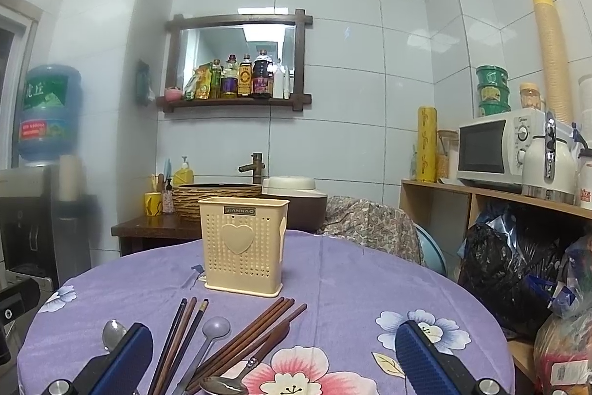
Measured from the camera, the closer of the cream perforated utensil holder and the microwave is the cream perforated utensil holder.
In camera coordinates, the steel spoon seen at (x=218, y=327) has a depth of 36.7 centimetres.
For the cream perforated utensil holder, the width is 13.5 centimetres.
